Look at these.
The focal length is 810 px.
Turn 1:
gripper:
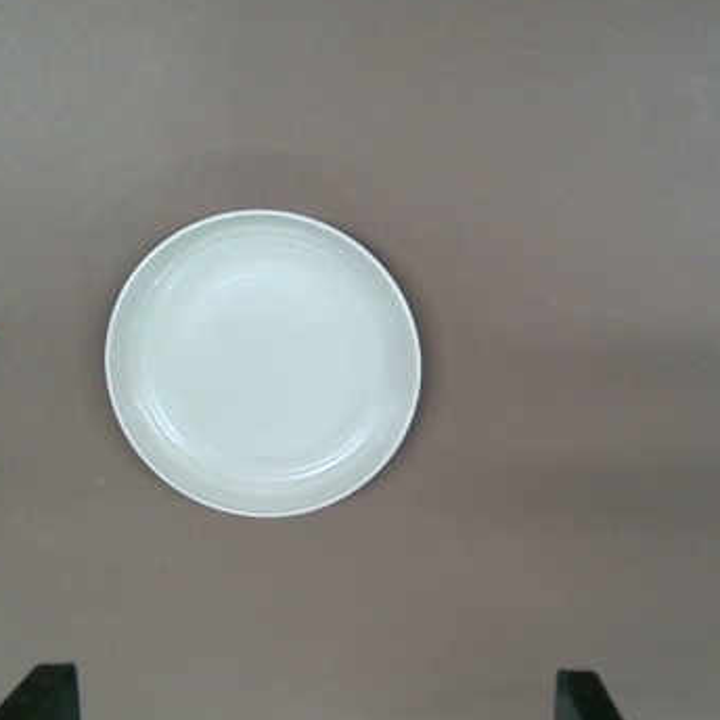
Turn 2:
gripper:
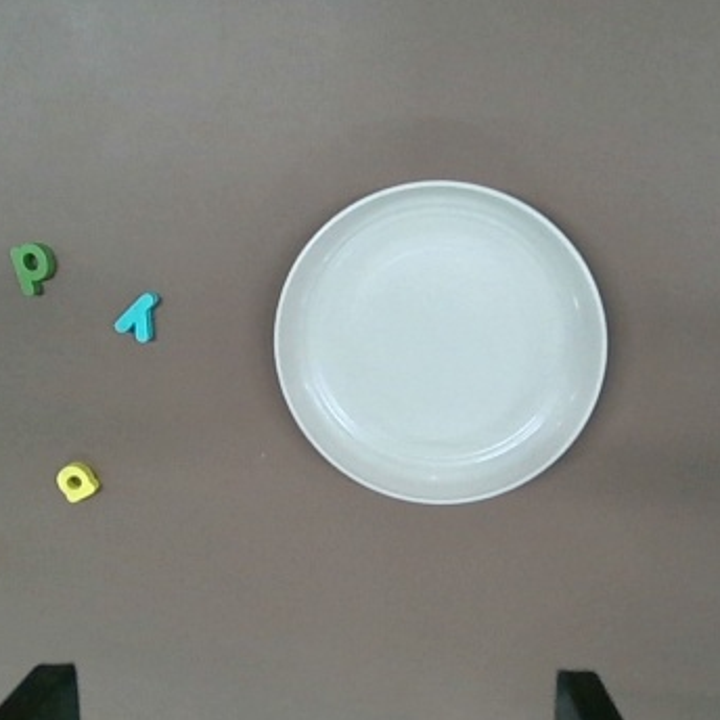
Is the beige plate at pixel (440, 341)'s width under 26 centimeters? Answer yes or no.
Yes
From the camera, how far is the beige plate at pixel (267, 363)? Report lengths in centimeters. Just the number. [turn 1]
53.1
